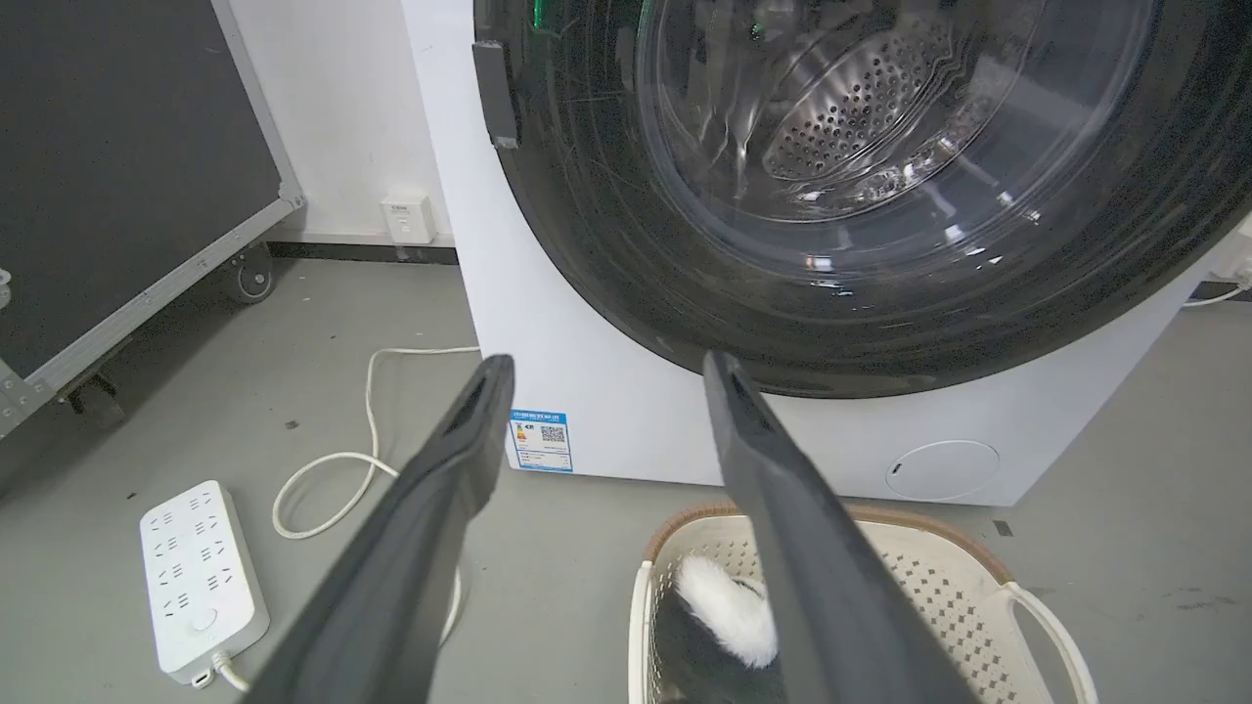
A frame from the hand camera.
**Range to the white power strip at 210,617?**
Somewhere near 46.6 cm.

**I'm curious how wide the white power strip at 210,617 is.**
Probably around 11.5 cm.

